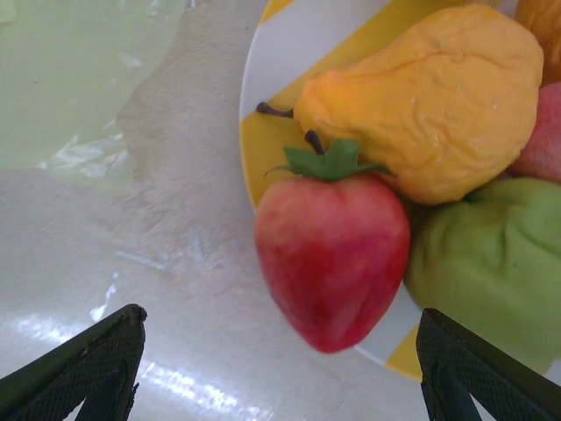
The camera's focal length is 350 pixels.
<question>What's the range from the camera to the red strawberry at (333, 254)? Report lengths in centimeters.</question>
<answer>11.4 centimeters.</answer>
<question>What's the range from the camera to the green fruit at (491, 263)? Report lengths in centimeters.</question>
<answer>11.2 centimeters.</answer>
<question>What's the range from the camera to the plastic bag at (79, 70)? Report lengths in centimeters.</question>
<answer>16.6 centimeters.</answer>
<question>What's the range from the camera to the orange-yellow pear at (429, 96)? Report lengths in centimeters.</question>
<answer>10.8 centimeters.</answer>
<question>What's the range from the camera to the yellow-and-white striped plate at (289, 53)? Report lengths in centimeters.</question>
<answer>16.2 centimeters.</answer>
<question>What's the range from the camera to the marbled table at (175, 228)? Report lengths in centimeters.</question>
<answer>16.7 centimeters.</answer>
